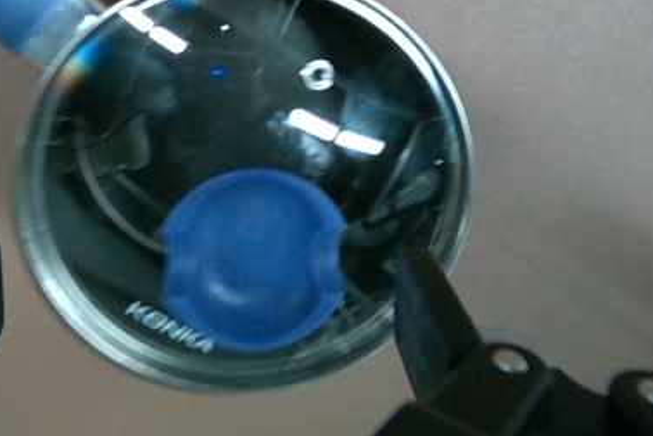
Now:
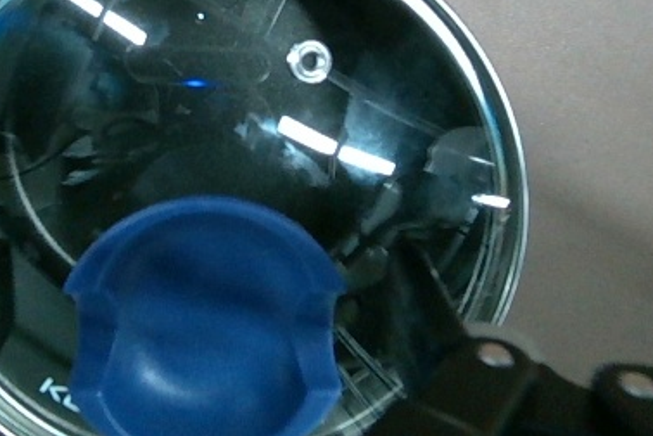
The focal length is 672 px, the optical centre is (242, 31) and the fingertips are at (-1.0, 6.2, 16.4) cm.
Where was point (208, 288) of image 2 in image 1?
[254, 229]
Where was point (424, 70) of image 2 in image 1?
[398, 78]
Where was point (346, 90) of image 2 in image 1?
[344, 91]
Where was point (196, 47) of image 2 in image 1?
[238, 66]
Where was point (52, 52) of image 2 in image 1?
[137, 72]
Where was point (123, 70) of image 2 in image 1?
[188, 82]
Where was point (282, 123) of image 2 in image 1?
[299, 117]
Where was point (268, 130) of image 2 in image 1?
[290, 123]
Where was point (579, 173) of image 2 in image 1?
[525, 149]
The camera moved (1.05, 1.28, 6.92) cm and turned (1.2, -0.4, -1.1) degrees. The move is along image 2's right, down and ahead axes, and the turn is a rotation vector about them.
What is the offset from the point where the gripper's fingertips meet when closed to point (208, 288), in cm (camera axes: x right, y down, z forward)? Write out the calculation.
In image 1: (254, 229)
Lens distortion: small
With the camera's turn undone = (254, 229) rotated by (-1.2, 0.4, 1.1) degrees = (255, 245)
Parallax in x = 255 − 208 = 47 px
Pixels from centre = 255 − 242 = 13 px
Depth = (focal length × move right − pixels from centre × move ahead) / parallax = (672 × 1.05 − 13 × 6.92) / 47 = (705.6 − 89.96) / 47 = 615.64 / 47 = 13.1 cm
Right of the camera = (x − centre x) × depth / focal length = (208 − 242) × 13.1 / 672 = -0.7 cm
Down from the camera = (y − centre y) × depth / focal length = (288 − 31) × 13.1 / 672 = 5.0 cm
From the fingertips = (right, down, depth) − fingertips = (-0.7, 5.0, 13.1) − (-1.0, 6.2, 16.4) = (0.3, -1.2, -3.3) cm
Would the fingertips close on that exact spot? maybe
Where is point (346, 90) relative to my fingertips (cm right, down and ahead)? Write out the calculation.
In image 1: (344, 91)
Lens distortion: small
With the camera's turn undone = (344, 91) rotated by (-1.2, 0.4, 1.1) degrees = (348, 107)
Parallax in y = 107 − 90 = 17 px
Pixels from centre = 107 − 31 = 76 px
Depth = (focal length × move down − pixels from centre × move ahead) / parallax = (672 × 1.28 − 76 × 6.92) / 17 = (860.16 − 525.92) / 17 = 334.24 / 17 = 19.7 cm
Right of the camera = (x − centre x) × depth / focal length = (346 − 242) × 19.7 / 672 = 3.0 cm
Down from the camera = (y − centre y) × depth / focal length = (90 − 31) × 19.7 / 672 = 1.7 cm
From the fingertips = (right, down, depth) − fingertips = (3.0, 1.7, 19.7) − (-1.0, 6.2, 16.4) = (4.0, -4.5, 3.3) cm
Would the fingertips close on that exact spot? no
